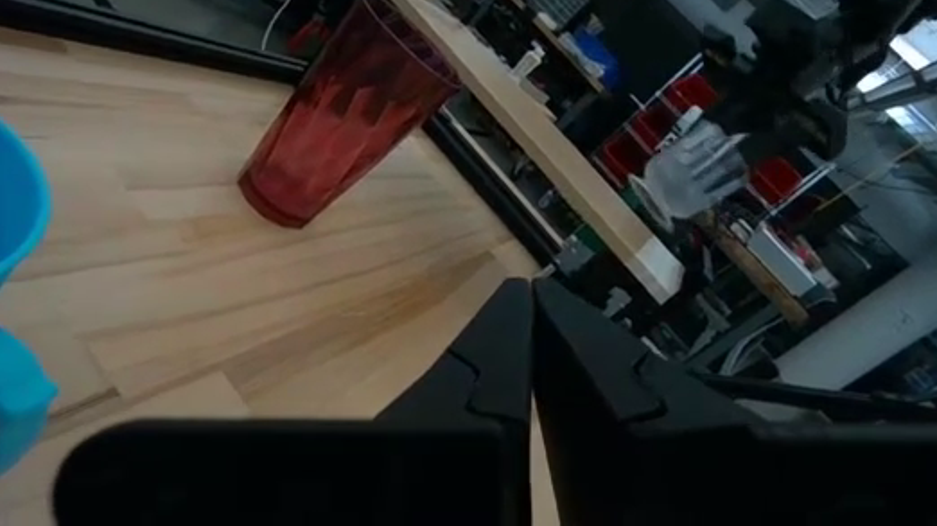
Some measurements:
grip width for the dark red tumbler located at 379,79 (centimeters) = 7.4
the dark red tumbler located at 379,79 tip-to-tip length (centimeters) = 17.2
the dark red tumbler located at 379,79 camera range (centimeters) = 36.6
